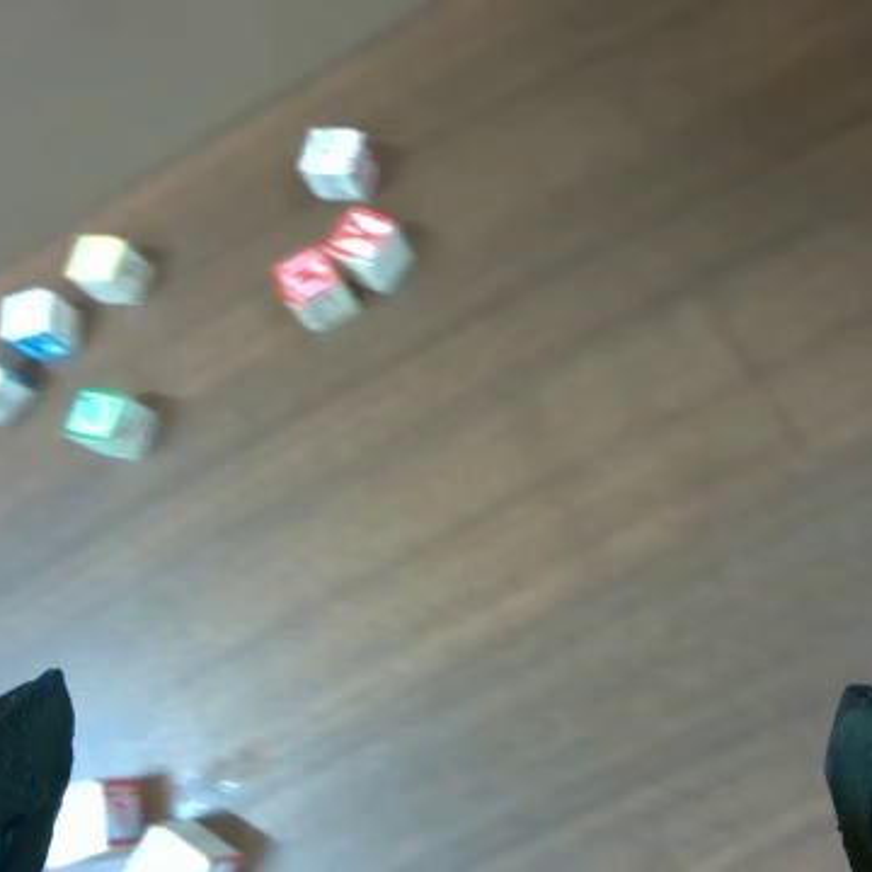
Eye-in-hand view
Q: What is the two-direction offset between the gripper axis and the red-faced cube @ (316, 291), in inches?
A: 2.9 in to the left, 1.4 in down
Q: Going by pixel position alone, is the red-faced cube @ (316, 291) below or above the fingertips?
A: Above
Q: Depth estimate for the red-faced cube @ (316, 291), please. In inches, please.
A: Around 16.6 in
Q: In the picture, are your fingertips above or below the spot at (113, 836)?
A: Above
